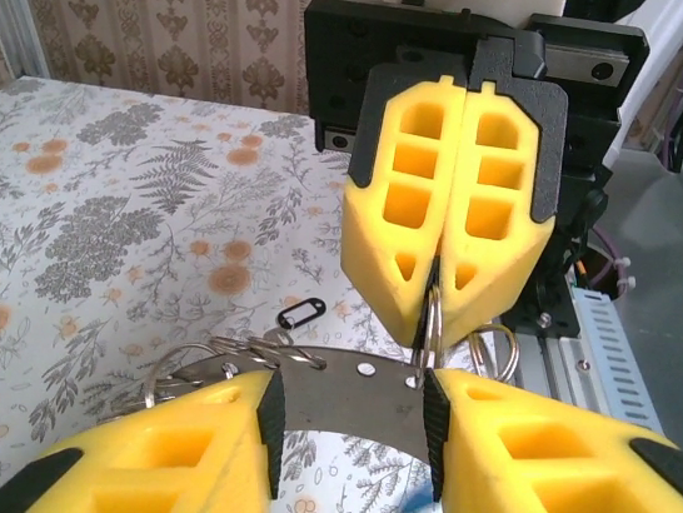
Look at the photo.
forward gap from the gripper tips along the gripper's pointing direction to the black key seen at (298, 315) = 29.0cm.
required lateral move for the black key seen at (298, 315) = Left.
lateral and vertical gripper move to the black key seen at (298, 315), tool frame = 4.6cm left; 20.6cm down.
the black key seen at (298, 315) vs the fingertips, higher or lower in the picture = Higher.
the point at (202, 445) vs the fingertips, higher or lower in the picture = Lower.
